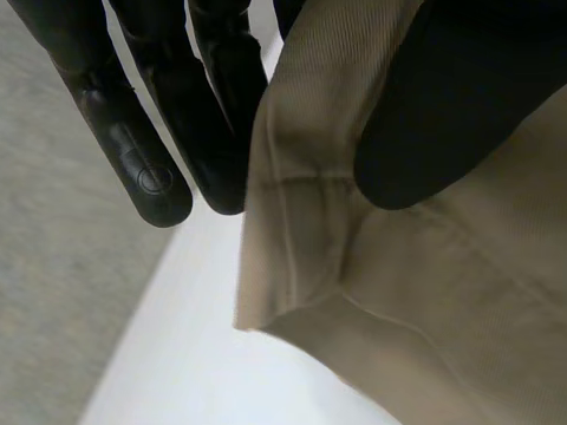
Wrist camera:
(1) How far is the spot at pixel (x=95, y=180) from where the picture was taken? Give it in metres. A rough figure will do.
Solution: 0.64 m
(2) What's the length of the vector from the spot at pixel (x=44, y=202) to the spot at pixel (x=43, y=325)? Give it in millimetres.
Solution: 165 mm
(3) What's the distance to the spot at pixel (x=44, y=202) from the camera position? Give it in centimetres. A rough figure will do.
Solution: 61 cm
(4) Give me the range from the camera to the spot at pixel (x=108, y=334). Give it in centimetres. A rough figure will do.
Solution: 66 cm
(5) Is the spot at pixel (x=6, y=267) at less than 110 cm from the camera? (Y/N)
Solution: Y
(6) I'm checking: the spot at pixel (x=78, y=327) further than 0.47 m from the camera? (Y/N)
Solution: Y
